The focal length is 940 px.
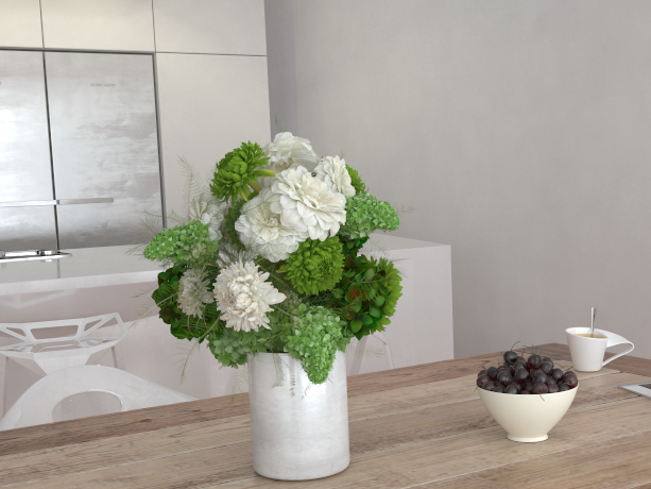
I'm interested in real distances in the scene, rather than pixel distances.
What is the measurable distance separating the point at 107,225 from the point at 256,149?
12.5 feet

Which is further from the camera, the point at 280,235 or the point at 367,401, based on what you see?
the point at 367,401

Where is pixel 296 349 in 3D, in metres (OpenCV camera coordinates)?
(-0.03, 0.13, 1.14)

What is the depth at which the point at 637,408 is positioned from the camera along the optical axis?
1.49 m

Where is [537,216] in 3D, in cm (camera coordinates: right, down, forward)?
(85, -11, 378)

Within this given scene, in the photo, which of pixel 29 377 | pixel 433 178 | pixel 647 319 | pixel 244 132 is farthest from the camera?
pixel 244 132

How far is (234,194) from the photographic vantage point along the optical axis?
1123 millimetres

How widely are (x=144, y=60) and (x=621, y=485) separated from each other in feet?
13.6

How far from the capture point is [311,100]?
17.5 feet

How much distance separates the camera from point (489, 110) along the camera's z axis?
401cm

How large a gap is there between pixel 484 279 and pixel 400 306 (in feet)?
2.72

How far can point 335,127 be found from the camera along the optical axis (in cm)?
513

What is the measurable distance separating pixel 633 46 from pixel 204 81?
2.43 m

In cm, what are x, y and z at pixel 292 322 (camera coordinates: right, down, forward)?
(-4, 9, 107)

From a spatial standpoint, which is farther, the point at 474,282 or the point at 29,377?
the point at 474,282

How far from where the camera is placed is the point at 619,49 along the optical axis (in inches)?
133

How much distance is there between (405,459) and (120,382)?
1143mm

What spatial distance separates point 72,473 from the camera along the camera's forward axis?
1.27 meters

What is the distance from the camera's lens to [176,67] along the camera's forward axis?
4955mm

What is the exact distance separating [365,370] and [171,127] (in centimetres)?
215

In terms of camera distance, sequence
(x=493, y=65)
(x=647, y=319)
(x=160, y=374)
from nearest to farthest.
(x=160, y=374), (x=647, y=319), (x=493, y=65)

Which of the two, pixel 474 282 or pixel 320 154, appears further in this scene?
pixel 320 154

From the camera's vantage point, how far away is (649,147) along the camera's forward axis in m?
3.28
